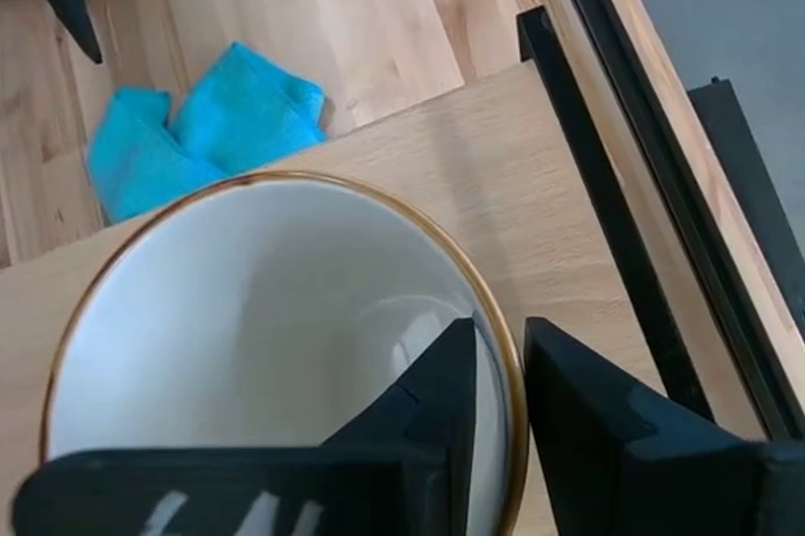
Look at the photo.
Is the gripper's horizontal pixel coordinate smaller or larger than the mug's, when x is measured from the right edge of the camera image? Smaller
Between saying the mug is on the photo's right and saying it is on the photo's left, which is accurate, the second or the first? The second
